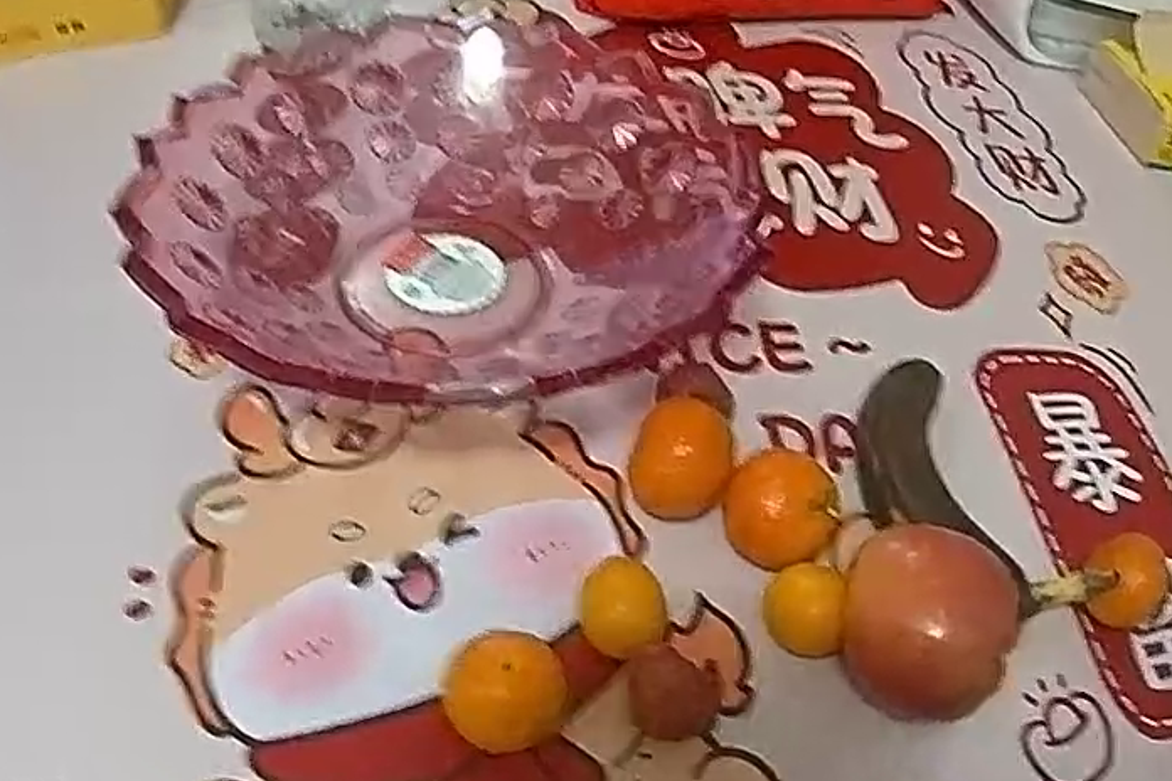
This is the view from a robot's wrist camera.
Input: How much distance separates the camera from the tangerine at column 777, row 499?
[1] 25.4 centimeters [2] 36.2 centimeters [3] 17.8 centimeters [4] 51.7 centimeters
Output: [2]
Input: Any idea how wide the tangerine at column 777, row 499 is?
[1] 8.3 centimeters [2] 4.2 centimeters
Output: [2]
